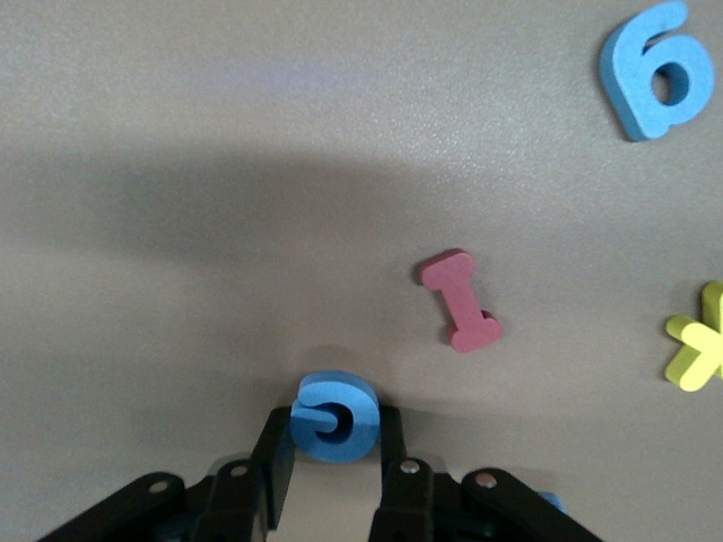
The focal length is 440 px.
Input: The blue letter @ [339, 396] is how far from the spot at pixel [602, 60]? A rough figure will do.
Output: 126 mm
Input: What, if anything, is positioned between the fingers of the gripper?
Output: A rounded blue character resembling the number 9 is between the gripper's fingers.
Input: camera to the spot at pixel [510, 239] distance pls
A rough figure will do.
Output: 136 mm
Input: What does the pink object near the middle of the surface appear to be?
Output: It appears to be a capital letter I.
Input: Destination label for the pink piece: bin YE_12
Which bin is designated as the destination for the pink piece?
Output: The designated destination for the pink piece is bin YE_12.
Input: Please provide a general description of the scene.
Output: A black two-fingered gripper reaches in from the bottom of the view over a plain greyish surface, with a blue rounded character between its fingers. A pink letter I lies near the middle, a blue character resembling a 6 is at the upper right, and a yellow character is partly cut off at the right edge. A soft shadow falls across the surface on the left.
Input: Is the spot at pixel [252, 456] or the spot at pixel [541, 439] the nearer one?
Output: the spot at pixel [252, 456]
